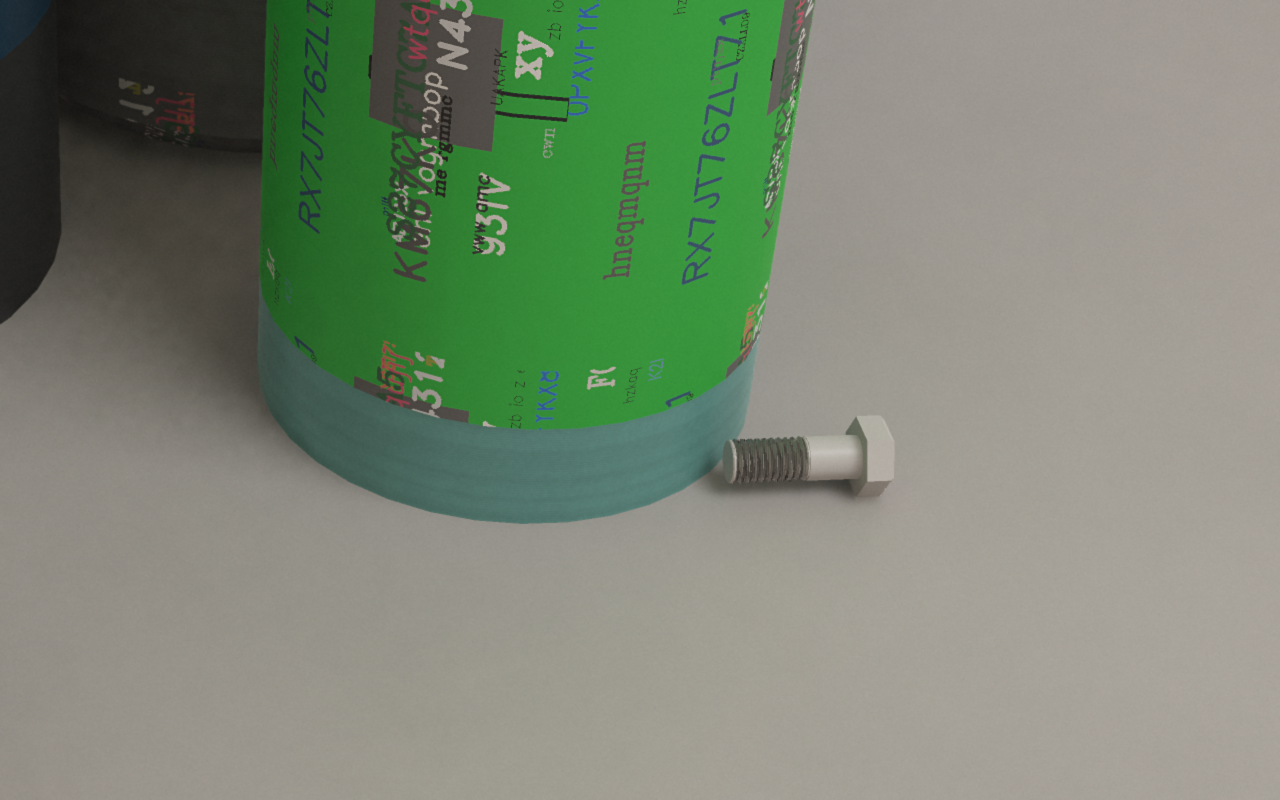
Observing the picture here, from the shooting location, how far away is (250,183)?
1.285 feet

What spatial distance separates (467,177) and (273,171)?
0.04 meters

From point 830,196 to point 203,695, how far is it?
0.15 m

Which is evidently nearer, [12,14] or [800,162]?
[12,14]

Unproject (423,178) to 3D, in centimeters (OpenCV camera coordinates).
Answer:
(-2.5, -2.6, 30.4)

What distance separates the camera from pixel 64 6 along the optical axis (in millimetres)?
386

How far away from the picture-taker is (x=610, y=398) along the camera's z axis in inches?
12.71

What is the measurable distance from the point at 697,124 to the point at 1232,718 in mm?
97

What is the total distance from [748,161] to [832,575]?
0.179 ft

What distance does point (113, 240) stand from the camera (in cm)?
37.5

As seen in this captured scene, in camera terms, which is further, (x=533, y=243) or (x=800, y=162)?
(x=800, y=162)

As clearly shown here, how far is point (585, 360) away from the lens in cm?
31.8

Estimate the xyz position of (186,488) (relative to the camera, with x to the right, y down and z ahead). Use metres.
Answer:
(-0.058, 0.011, 0.330)

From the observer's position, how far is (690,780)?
29.6 cm

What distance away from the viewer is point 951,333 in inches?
14.91

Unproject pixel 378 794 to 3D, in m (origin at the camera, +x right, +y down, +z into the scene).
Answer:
(-0.029, 0.044, 0.289)

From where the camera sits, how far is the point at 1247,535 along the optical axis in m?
0.35

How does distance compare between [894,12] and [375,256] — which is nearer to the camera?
[375,256]

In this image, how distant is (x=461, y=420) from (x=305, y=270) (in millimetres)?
27

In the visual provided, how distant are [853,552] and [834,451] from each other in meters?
0.01

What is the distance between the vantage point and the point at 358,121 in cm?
30.5

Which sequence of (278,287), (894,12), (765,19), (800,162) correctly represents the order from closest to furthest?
(765,19), (278,287), (800,162), (894,12)

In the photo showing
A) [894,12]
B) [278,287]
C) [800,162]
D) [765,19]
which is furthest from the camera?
[894,12]
